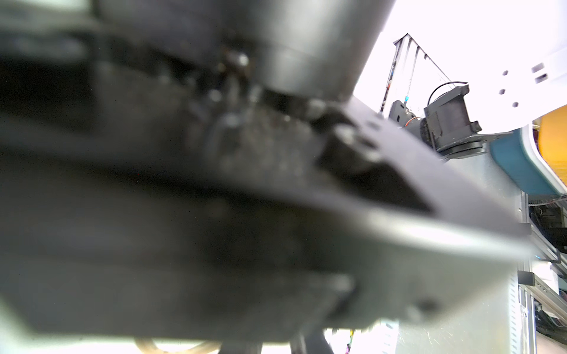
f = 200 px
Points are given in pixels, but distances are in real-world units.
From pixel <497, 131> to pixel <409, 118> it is 20.4 centimetres.
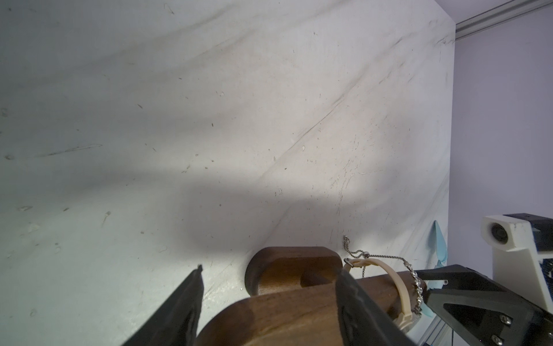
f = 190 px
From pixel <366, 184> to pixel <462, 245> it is 51.4 centimetres.
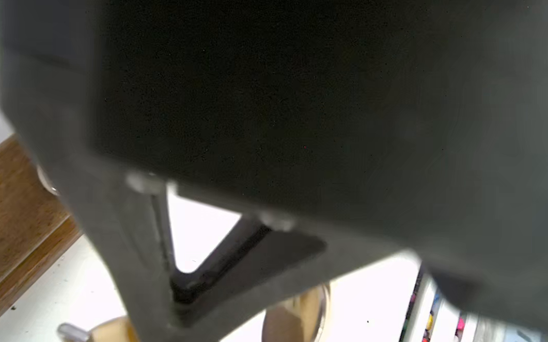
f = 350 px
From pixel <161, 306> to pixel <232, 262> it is 1.9 centimetres.
